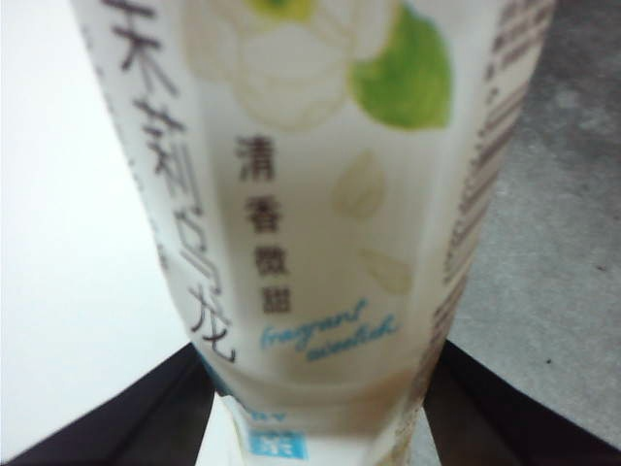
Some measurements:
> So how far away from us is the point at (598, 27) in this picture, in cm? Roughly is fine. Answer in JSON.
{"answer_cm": 18}
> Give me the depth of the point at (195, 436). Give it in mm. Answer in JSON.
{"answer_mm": 102}
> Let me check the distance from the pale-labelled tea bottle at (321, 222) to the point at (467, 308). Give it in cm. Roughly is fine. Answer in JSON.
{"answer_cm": 26}
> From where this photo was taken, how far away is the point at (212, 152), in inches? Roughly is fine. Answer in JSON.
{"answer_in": 2}
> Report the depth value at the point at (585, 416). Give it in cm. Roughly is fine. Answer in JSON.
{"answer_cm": 25}
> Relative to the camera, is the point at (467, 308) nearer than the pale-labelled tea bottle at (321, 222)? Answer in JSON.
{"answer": false}
